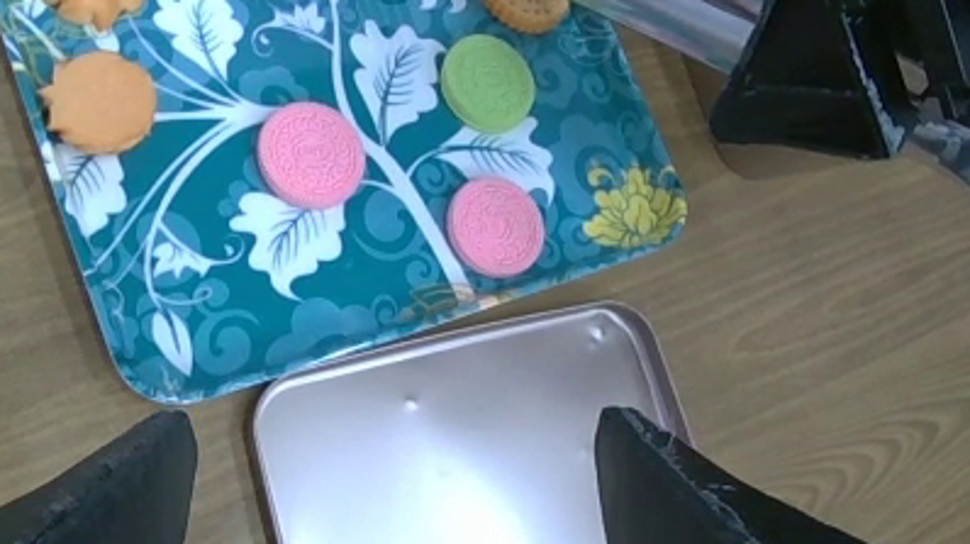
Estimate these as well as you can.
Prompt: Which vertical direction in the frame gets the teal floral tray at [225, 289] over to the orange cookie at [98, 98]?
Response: up

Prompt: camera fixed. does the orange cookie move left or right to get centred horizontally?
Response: right

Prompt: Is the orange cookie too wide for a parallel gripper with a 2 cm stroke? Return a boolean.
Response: true

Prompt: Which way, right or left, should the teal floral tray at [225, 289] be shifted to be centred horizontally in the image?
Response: right

